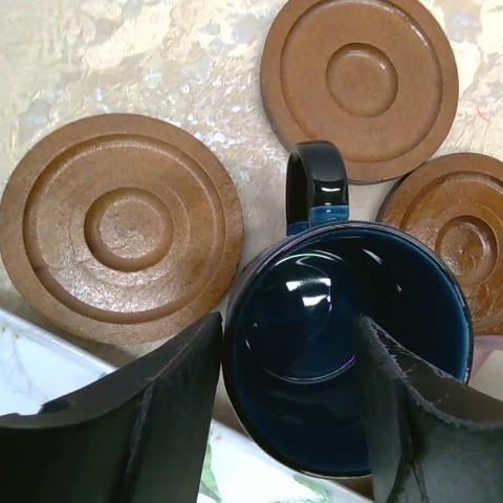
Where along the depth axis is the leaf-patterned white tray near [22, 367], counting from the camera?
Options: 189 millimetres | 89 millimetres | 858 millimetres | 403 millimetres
189 millimetres
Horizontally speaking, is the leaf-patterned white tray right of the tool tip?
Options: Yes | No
No
